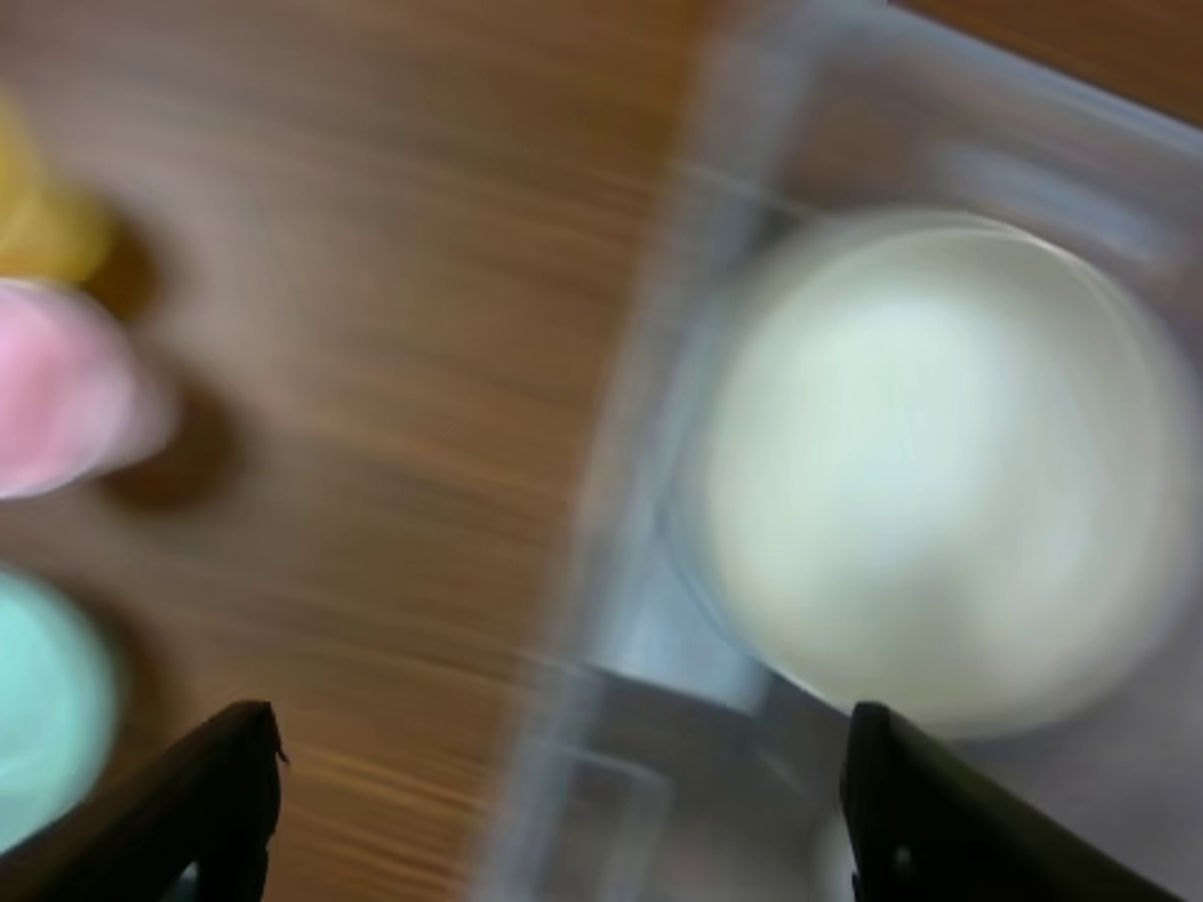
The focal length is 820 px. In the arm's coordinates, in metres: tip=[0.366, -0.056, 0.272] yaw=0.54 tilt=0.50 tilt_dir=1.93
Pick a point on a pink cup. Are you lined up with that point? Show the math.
Pink cup: at (6, 402)
Where the gripper would land: (504, 546)
Error right in the image ≈ -0.203 m
Error up in the image ≈ 0.060 m
Image right, in the arm's axes = (cos(yaw), sin(yaw)) = (cos(0.54), sin(0.54)) = (0.858, 0.514)
Image up, in the arm's axes = (-sin(yaw), cos(yaw)) = (-0.514, 0.858)
Move = error right × image right + error up × image up = -0.203 × (0.858, 0.514) + 0.060 × (-0.514, 0.858) = (-0.205, -0.053) m
Target = tip + move = (0.366, -0.056) + (-0.205, -0.053) = (0.161, -0.109) m
Length of the move = √((-0.205)² + (-0.053)²) = 0.212 m
Lined up (within 0.02 m)? 0.212 ≥ 0.02, so no
